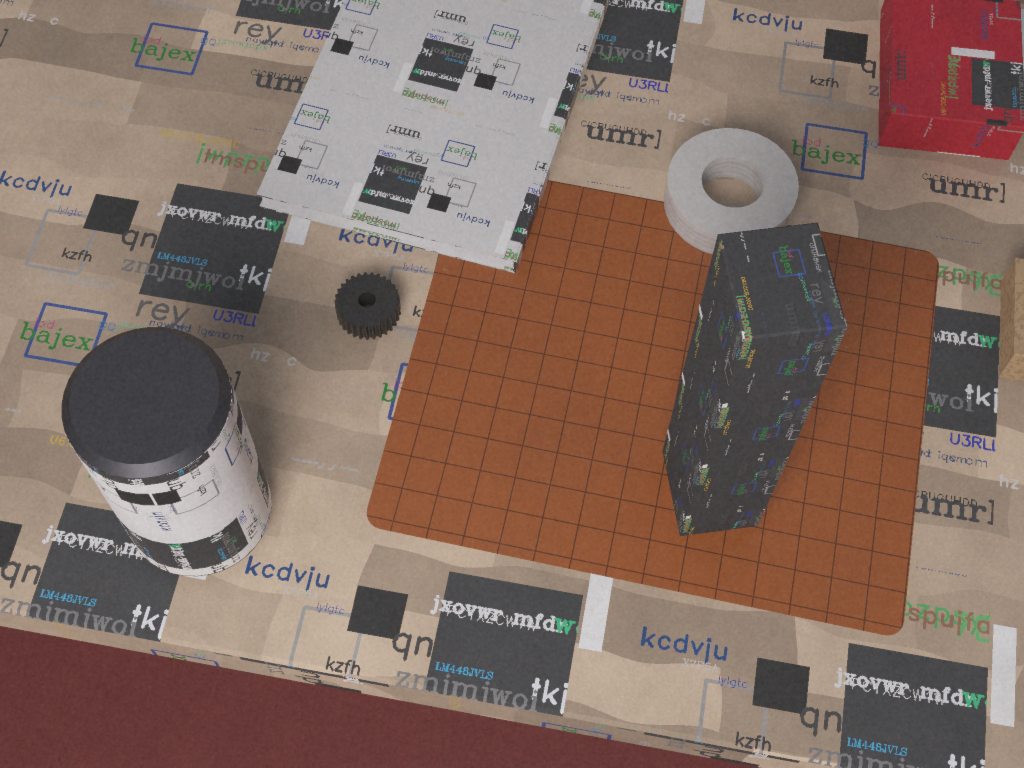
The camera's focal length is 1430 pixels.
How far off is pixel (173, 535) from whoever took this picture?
The camera's distance to pixel (173, 535) comes out to 0.602 metres.

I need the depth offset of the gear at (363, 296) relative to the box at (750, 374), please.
From the viewpoint, the gear at (363, 296) is farther than the box at (750, 374) by approximately 0.192 metres.

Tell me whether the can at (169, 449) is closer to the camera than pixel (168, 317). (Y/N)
Y

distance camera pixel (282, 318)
Looking through the camera, pixel (282, 318) is about 0.714 metres away.

